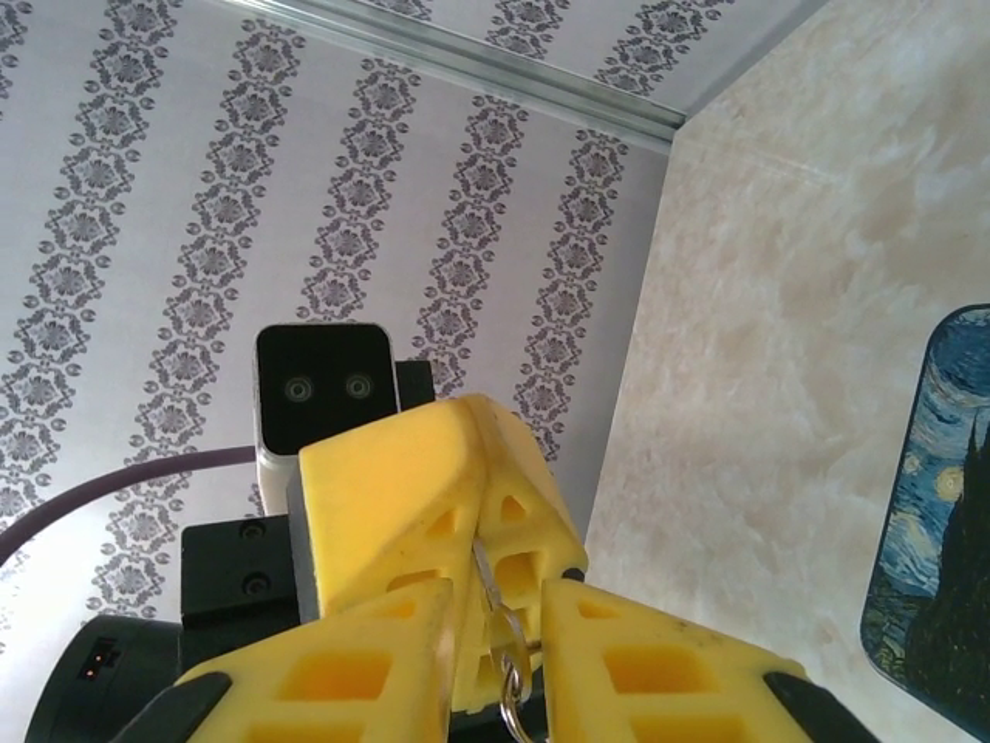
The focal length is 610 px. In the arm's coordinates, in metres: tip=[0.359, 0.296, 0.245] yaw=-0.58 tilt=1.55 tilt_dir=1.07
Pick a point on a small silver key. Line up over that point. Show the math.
Small silver key: pixel (503, 619)
Spot straight below the gripper: right of the image
Offset right in the image ≈ -0.014 m
Offset up in the image ≈ 0.009 m
Image right, in the arm's axes = (cos(yaw), sin(yaw)) = (cos(-0.58), sin(-0.58)) = (0.836, -0.548)
Image up, in the arm's axes = (-sin(yaw), cos(yaw)) = (0.548, 0.836)
Move = offset right * image right + offset up * image up = -0.014 * (0.836, -0.548) + 0.009 * (0.548, 0.836) = (-0.007, 0.015) m
Goal = tip + move = (0.359, 0.296) + (-0.007, 0.015) = (0.352, 0.311) m
Distance to move = sqrt((-0.007)^2 + 0.015^2) = 0.017 m
Lined up already (within 0.02 m)? 0.017 < 0.02, so yes
